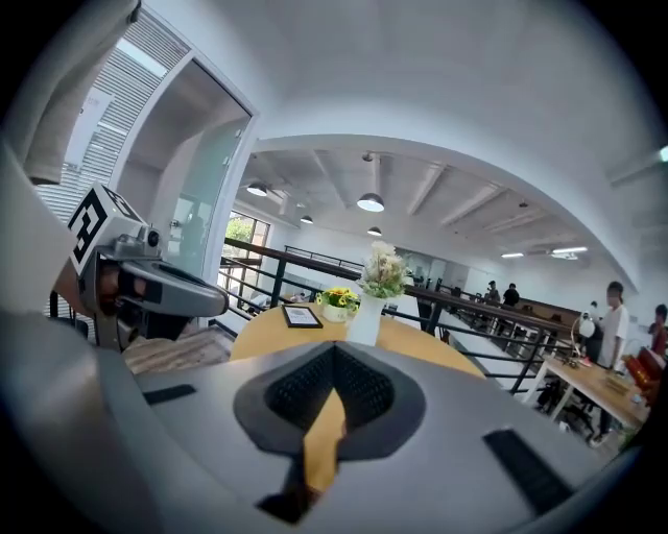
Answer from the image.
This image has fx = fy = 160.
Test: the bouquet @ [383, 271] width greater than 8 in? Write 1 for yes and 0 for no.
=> 0
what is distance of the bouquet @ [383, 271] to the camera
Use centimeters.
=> 35.0 cm
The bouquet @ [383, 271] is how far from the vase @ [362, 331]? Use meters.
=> 0.164 m
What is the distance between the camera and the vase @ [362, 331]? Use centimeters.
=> 38.3 cm
